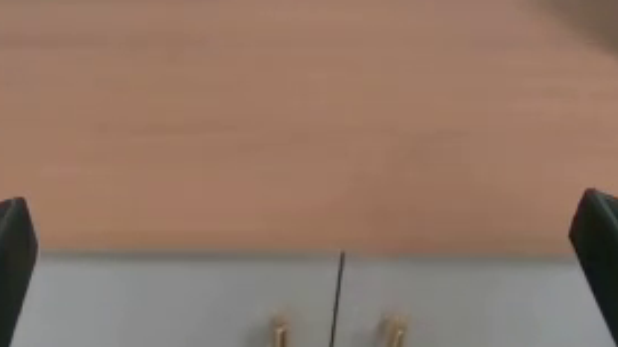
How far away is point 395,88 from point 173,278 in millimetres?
228

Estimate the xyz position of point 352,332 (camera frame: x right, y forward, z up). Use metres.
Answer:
(0.029, 0.495, -0.108)

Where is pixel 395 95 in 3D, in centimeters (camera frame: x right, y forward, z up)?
(6.1, 54.9, 5.6)

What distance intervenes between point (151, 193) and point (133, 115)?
0.090 metres

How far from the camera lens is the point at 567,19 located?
673 millimetres

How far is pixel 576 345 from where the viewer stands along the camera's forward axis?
529 mm

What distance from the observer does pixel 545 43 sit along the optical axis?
2.076ft

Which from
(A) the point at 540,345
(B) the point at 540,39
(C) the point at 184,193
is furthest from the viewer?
(B) the point at 540,39

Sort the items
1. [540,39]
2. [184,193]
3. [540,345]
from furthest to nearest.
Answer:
[540,39]
[540,345]
[184,193]

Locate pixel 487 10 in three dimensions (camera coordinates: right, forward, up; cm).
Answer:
(15.4, 67.9, 14.3)

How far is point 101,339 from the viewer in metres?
0.482

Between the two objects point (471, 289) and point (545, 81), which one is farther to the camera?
point (545, 81)

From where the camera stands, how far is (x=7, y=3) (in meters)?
0.654

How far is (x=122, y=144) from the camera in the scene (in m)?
0.485

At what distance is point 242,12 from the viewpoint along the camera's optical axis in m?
0.653

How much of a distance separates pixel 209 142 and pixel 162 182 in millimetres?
51

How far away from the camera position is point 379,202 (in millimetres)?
449

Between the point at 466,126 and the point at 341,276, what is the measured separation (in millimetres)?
149

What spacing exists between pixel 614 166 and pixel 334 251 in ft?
0.658

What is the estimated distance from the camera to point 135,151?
1.576 ft

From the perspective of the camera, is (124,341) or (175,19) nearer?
(124,341)

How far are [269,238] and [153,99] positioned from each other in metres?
0.170

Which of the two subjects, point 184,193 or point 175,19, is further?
point 175,19
